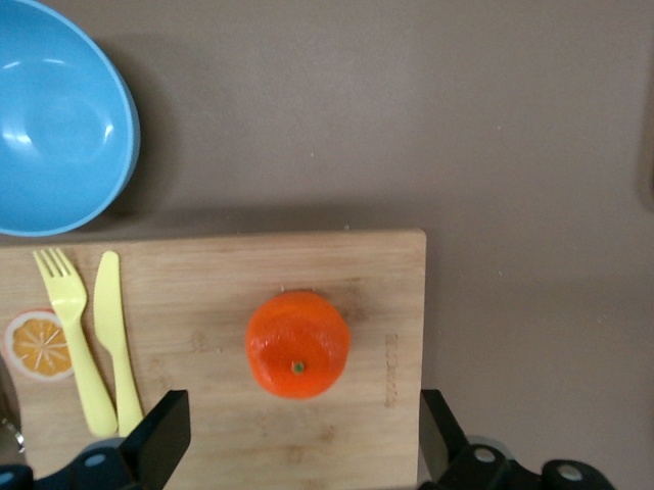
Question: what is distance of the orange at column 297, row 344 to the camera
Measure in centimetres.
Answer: 25.8

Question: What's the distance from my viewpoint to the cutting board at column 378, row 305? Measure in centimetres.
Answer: 31.4

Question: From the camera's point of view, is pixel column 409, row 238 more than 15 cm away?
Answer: yes

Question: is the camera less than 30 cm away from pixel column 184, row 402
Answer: yes

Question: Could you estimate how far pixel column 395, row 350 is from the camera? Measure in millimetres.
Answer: 325

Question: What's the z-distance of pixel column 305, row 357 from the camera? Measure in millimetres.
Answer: 259

